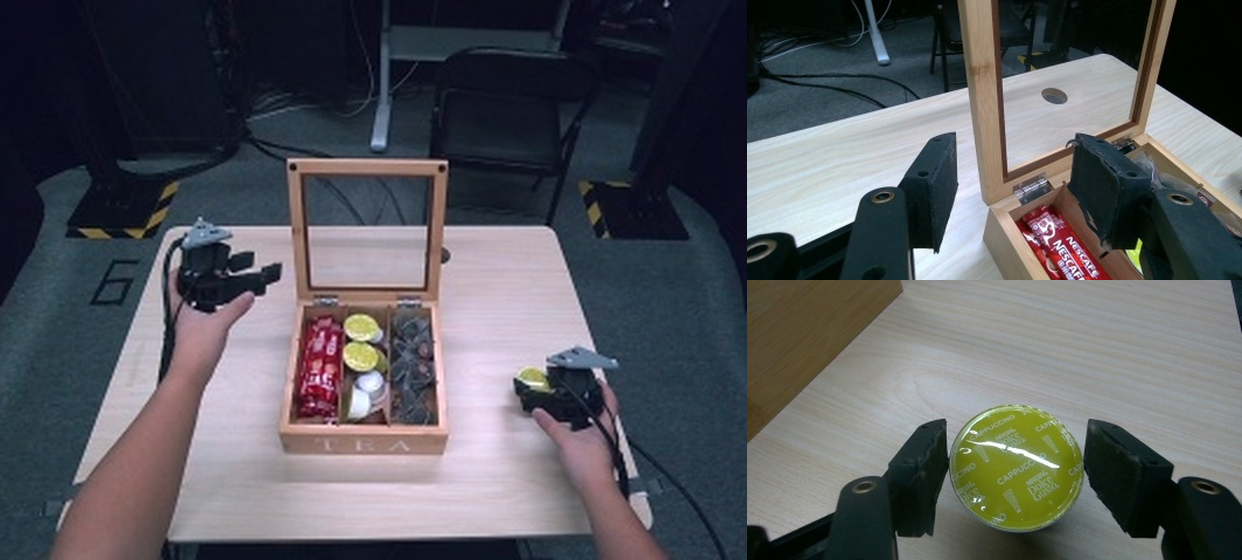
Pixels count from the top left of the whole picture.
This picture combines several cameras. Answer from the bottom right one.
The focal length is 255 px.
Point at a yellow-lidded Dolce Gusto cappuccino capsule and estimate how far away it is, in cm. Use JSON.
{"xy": [1017, 467], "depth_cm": 8.3}
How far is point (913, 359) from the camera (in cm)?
17.7
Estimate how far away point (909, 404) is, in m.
0.158
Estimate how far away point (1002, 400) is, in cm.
16.0
